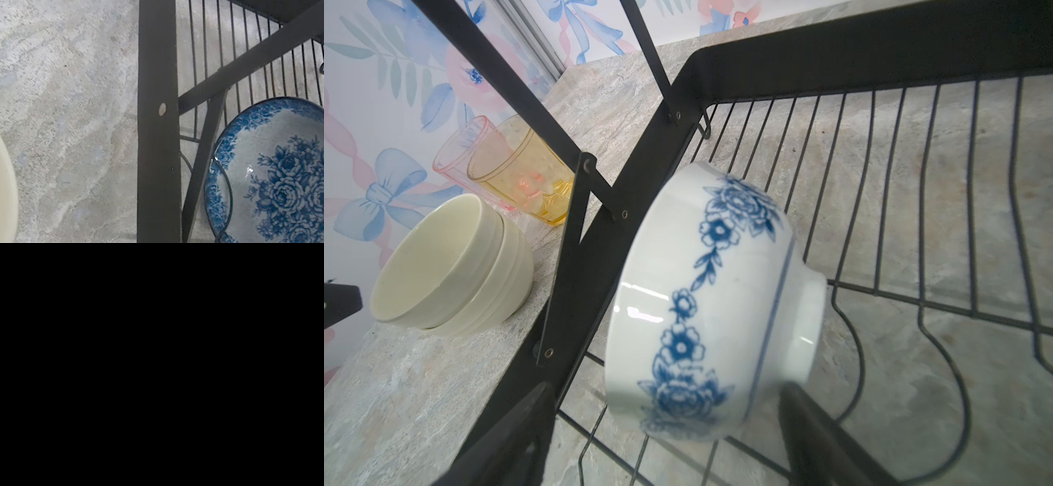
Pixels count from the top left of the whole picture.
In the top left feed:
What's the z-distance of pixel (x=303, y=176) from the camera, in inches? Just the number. 9.8
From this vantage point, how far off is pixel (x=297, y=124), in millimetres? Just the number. 253
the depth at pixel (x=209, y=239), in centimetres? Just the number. 28.6
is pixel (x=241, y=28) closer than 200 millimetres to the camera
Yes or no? no
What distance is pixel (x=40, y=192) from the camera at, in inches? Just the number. 8.7
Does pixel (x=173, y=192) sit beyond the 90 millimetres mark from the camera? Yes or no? yes
